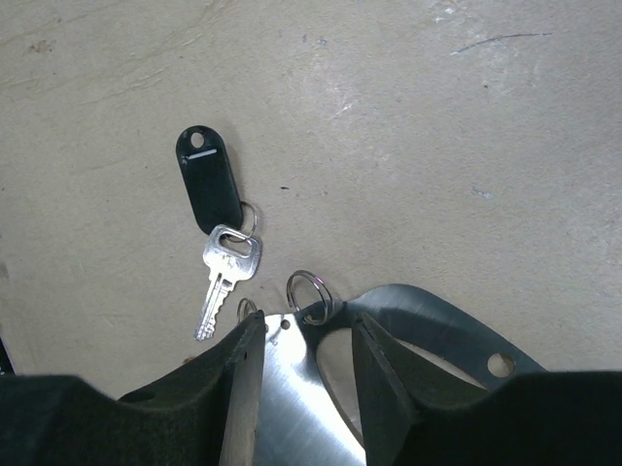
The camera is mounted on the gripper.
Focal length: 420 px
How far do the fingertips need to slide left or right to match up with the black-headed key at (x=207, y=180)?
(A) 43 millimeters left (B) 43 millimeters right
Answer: A
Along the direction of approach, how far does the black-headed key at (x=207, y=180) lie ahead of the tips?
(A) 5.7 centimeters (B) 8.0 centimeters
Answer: A
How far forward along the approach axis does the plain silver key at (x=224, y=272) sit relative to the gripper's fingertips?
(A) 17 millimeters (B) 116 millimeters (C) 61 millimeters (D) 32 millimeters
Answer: D
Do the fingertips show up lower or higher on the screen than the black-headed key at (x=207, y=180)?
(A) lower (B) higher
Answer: A
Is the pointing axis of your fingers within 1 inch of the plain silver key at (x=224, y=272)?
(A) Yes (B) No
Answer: B
